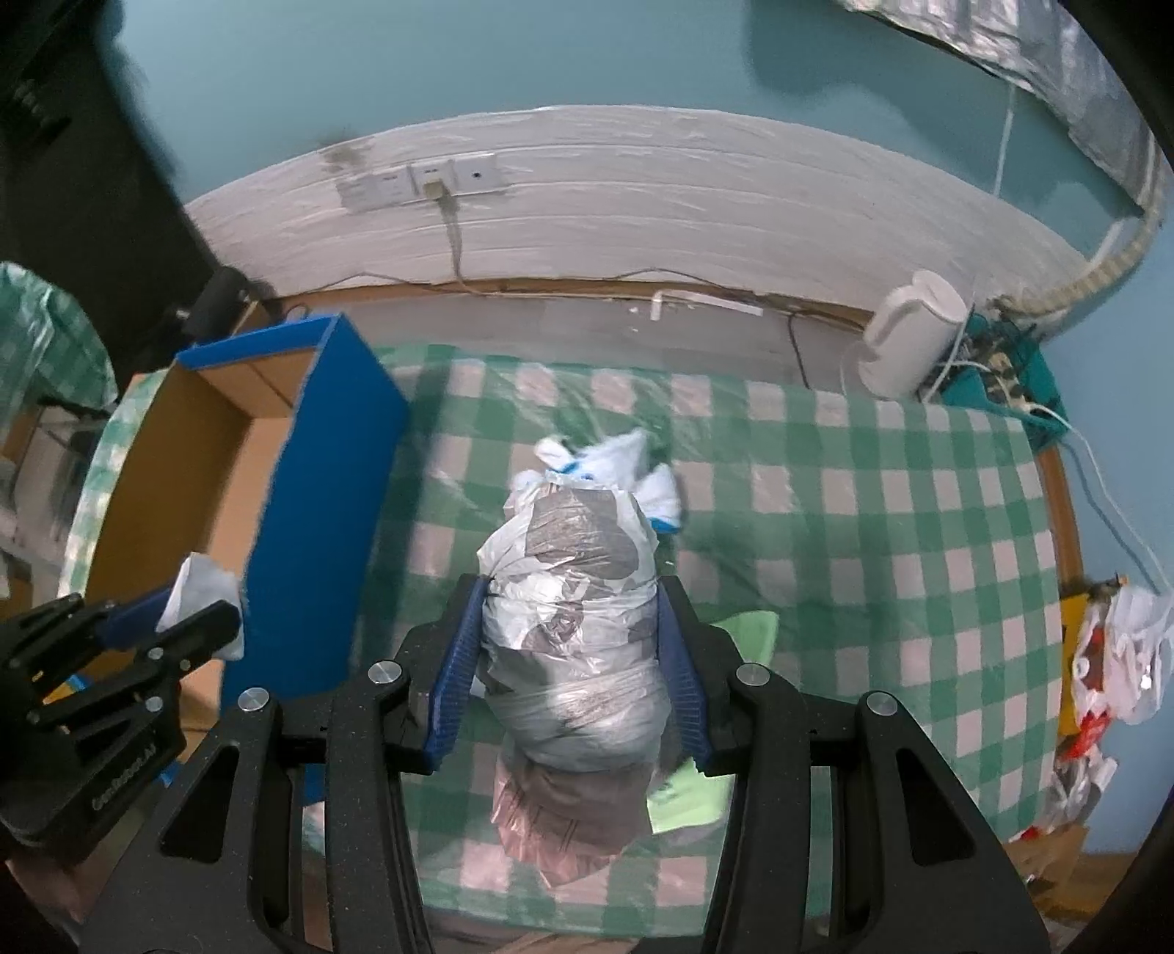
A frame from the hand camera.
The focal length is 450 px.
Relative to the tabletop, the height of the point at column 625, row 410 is 0 cm.
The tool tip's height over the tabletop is 15 cm.
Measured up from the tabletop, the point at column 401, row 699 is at 20 cm.
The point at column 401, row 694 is 21 cm above the tabletop.
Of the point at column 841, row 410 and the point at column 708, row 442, the point at column 841, row 410 is higher.
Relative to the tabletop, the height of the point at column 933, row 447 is 2 cm.
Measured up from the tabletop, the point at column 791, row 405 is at 2 cm.
